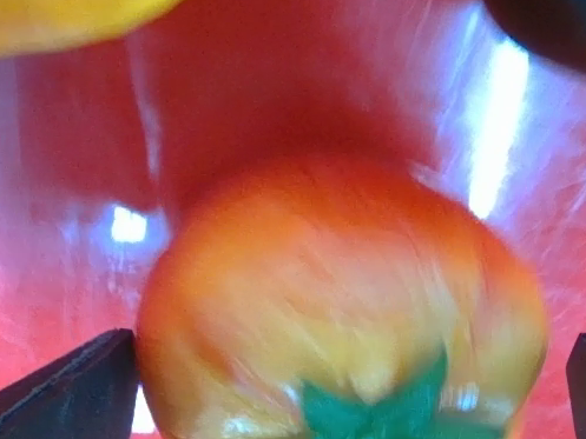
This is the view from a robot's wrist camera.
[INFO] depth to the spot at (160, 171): 17.5 cm.
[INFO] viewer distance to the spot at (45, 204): 17.6 cm.
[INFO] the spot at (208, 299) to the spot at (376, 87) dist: 6.9 cm.
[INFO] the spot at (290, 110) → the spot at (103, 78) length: 4.0 cm.
